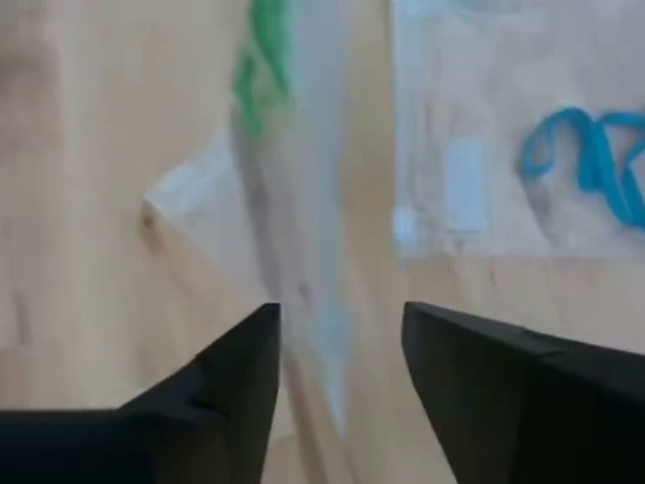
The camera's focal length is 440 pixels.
(1) Planning a pinch grasp: is the white label at pixel (x=465, y=210) narrower than the 3 cm finger gap? Return JSON.
Solution: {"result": true}
(2) Please report the distance between the lens and the white label at pixel (x=465, y=210). (Unit: cm) Return JSON.
Solution: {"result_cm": 20.6}
